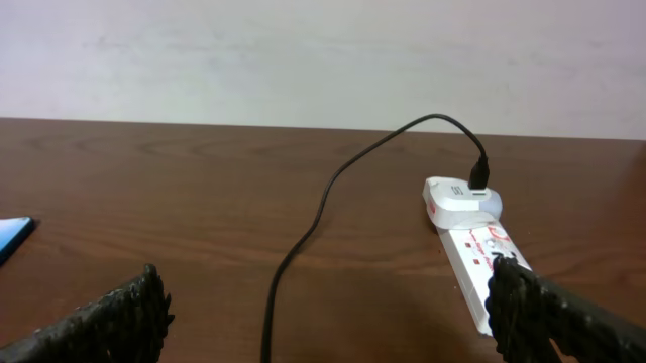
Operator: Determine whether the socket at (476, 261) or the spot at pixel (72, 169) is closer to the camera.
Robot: The socket at (476, 261).
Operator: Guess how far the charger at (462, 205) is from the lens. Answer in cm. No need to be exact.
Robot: 32 centimetres.
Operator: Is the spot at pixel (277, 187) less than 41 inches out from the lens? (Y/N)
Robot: Y.
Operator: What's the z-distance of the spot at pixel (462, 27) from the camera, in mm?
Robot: 522 millimetres.
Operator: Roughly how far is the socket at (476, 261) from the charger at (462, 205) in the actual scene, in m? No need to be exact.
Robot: 0.06 metres.
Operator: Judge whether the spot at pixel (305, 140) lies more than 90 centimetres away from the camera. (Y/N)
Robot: N.
